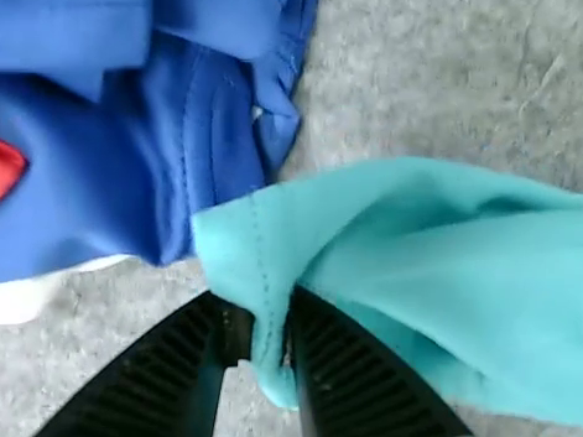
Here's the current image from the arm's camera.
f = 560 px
The surface at [194, 343] — depth? Measure in centimeters. -> It's roughly 10.6 centimeters from the lens.
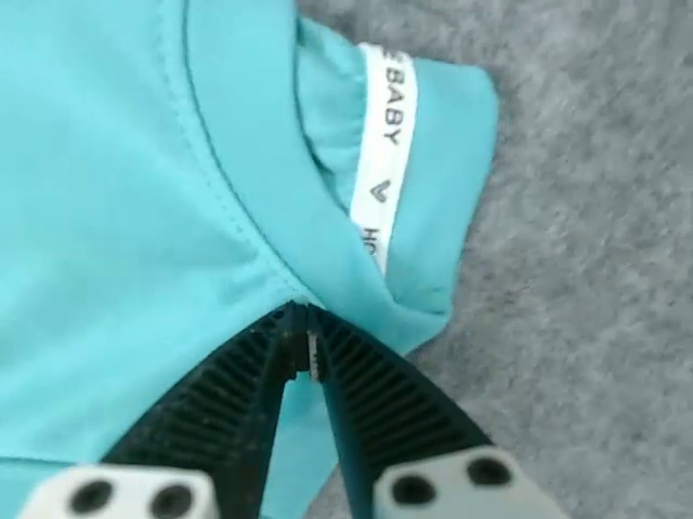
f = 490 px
The surface at [122, 399] — depth? Measure in centimeters. -> It's roughly 12.8 centimeters from the lens.
